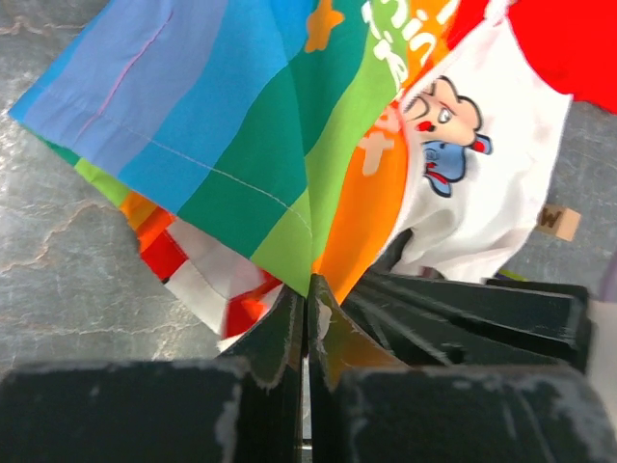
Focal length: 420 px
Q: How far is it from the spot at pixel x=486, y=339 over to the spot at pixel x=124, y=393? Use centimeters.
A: Looks like 17.3 cm.
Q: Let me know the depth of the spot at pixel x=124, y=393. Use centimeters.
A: 3.2 cm from the camera.
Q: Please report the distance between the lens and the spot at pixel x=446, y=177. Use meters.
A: The camera is 0.311 m from the spot at pixel x=446, y=177.
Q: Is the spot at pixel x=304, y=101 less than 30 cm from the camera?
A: yes
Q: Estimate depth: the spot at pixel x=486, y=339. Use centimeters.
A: About 17.6 cm from the camera.
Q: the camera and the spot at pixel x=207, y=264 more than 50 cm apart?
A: no
